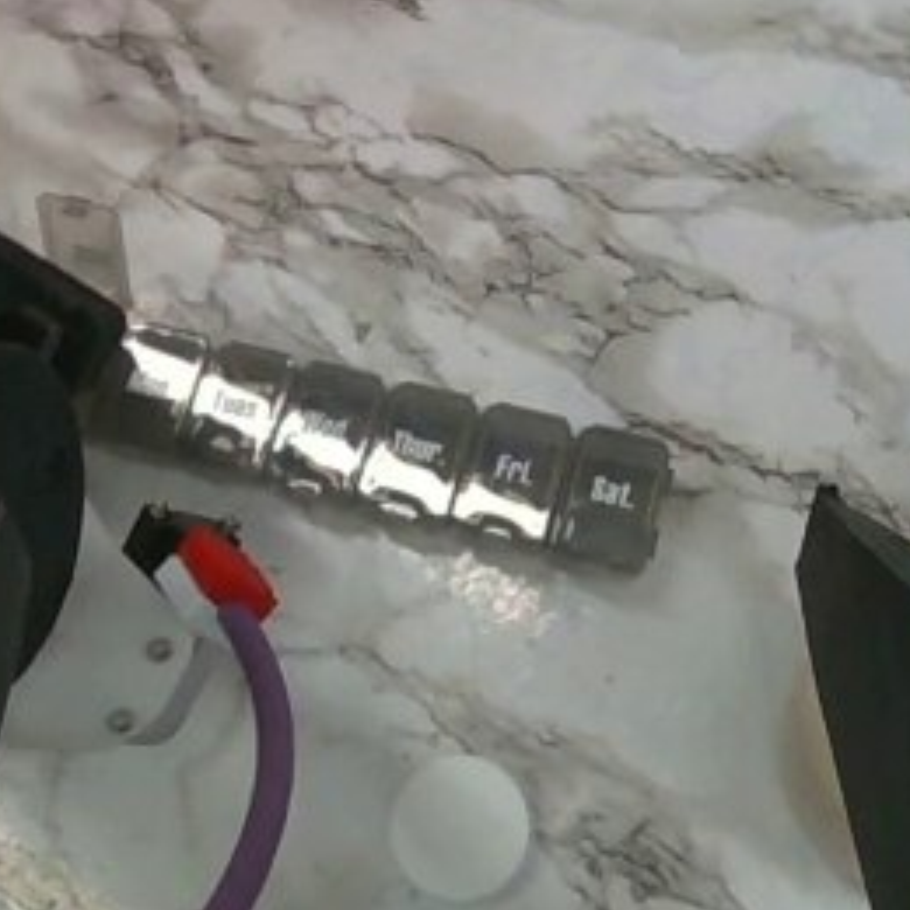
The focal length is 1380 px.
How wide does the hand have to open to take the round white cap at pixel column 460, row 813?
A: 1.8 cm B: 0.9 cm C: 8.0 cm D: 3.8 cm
D
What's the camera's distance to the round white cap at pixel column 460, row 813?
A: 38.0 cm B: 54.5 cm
A
